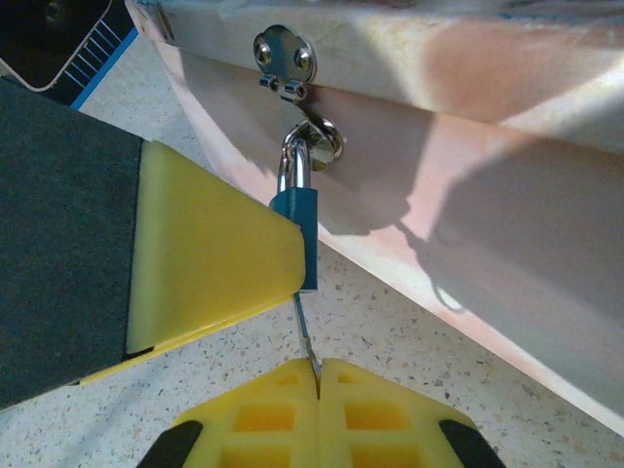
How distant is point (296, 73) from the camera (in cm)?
8.6

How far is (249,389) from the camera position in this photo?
7.5 centimetres

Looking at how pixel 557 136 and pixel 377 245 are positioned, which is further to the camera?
pixel 377 245

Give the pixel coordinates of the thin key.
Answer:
(304,332)

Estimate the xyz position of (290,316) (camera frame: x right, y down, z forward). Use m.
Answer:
(-0.013, 0.043, 0.208)

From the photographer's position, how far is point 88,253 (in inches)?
2.23

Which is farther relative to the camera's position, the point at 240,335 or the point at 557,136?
the point at 240,335

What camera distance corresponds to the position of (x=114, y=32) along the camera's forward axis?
667 millimetres

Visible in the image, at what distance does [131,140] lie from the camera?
6.2cm

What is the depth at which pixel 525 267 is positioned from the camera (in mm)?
84

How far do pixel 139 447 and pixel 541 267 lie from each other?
0.23m

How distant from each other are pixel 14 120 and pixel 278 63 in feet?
0.18

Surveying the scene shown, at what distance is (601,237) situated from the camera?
65mm

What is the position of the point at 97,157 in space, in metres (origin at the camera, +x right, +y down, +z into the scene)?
(-0.034, -0.013, 0.060)

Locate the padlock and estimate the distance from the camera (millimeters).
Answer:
(304, 219), 90 millimeters

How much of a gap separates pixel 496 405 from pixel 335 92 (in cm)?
12.9

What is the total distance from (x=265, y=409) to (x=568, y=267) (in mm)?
65

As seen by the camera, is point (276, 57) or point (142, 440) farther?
point (142, 440)

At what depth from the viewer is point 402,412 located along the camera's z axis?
0.07m
